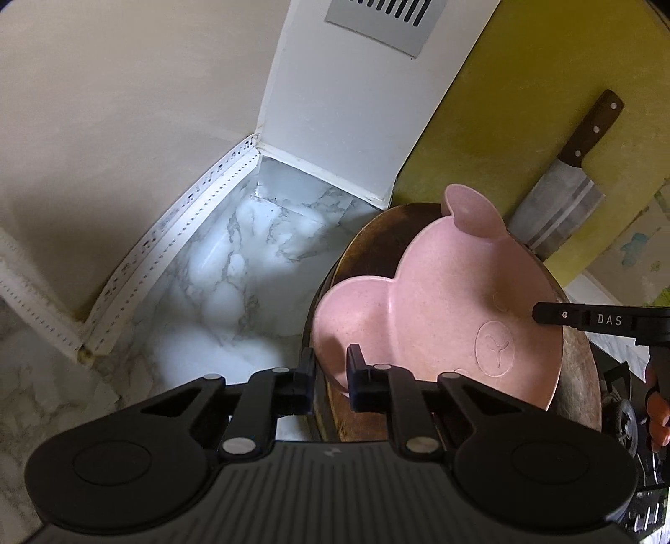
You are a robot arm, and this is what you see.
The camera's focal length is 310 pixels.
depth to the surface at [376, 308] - 183 mm
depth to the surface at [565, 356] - 280 mm
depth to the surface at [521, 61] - 218 mm
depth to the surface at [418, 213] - 303 mm
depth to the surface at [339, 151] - 281 mm
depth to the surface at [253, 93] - 227 mm
